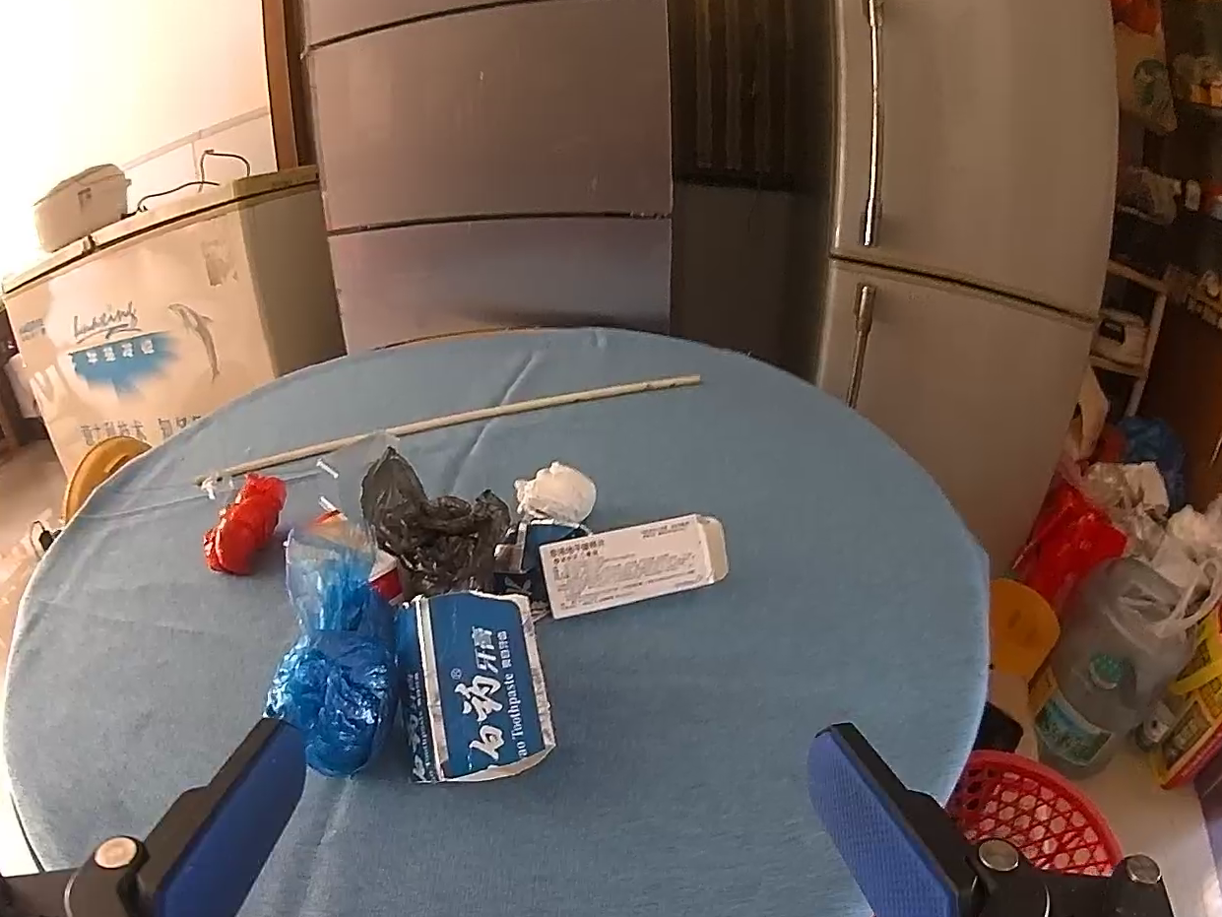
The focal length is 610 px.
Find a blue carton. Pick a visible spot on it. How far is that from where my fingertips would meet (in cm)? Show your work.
Where the fingertips would meet: at (557, 712), depth ≈ 12.9 cm
Blue carton: at (479, 715), depth ≈ 27.3 cm
Ahead = object depth - fingertip depth = 27.3 - 12.9 = 14.4 cm
Right of the fingertips ≈ -3.5 cm
Down from the fingertips ≈ 4.3 cm
Total distance = sqrt(ahead^2 + right^2 + down^2) = sqrt(14.4^2 + (-3.5)^2 + 4.3^2) = 15.4 cm
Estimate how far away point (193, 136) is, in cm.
136.4
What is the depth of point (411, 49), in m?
0.66
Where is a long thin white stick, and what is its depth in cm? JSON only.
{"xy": [670, 382], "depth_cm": 65.9}
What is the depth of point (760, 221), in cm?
128.0
